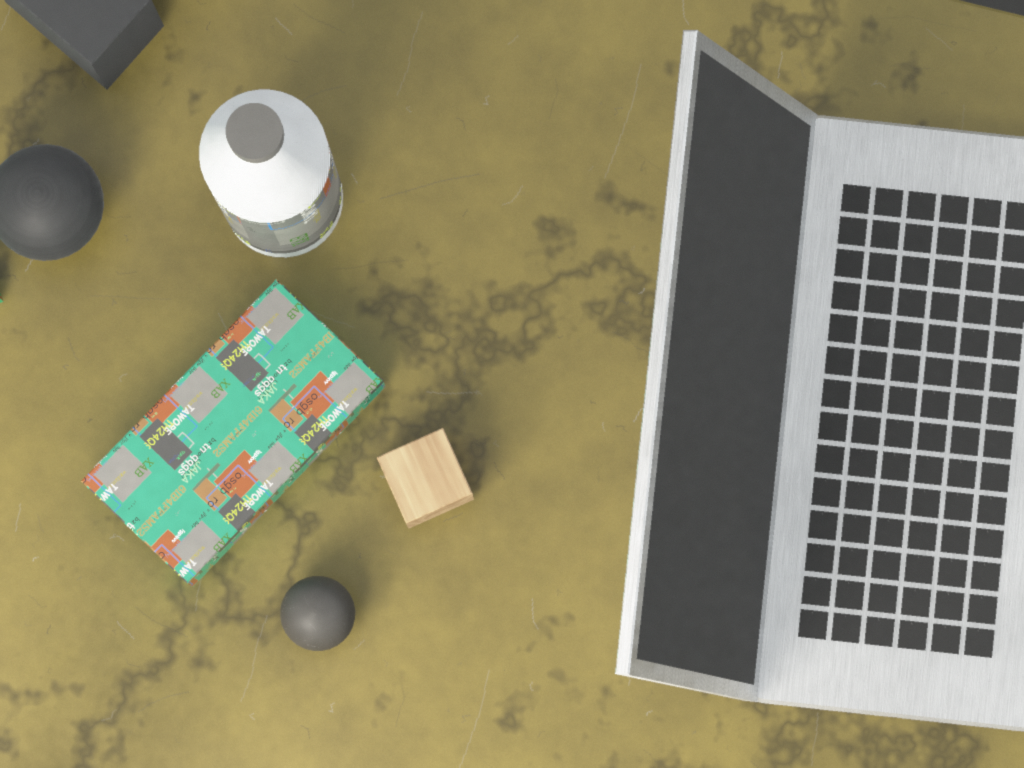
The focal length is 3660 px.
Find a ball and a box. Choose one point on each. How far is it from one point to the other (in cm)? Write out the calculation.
Ball: at (317, 613), depth ≈ 206.2 cm
Box: at (234, 433), depth ≈ 208.1 cm
Difference across the image ≈ 11.2 cm
Depth difference = 208.1 - 206.2 = 1.9 cm
Total distance = √(difference across the image² + depth difference²) = √(11.2² + 1.9²) = 11.4 cm
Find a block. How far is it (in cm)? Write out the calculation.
Pixel: (425, 478)
Edge pixels: (410, 443), (441, 513)
Size in the image = √((441 - 410)² + (513 - 443)²) = 77 px
Actual size ≈ 4.4 cm
Depth = focal length · actual size / size in the image = 3660 · 4.4 / 77 = 209.1 cm
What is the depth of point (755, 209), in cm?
203.3
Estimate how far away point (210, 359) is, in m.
2.086
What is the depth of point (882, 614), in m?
2.090
